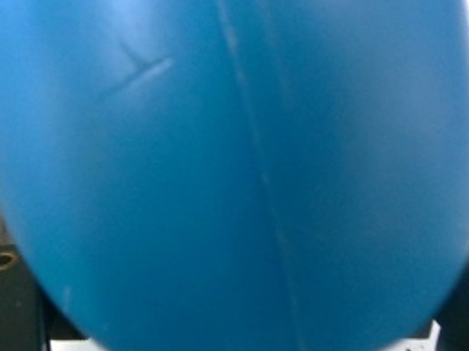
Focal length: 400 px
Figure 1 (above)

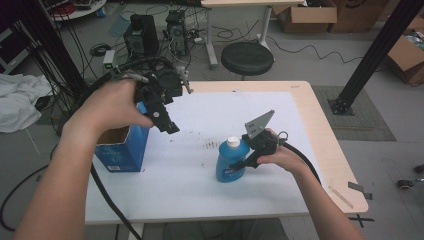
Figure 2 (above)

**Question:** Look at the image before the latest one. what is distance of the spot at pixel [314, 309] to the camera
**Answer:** 5.9cm

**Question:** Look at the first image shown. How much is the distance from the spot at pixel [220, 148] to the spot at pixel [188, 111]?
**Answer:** 0.6cm

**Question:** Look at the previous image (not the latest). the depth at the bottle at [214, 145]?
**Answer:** 4.9cm

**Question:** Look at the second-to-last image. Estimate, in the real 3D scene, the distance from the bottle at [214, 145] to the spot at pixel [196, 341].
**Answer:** 3.0cm

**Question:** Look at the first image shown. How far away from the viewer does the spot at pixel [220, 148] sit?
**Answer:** 4.9cm

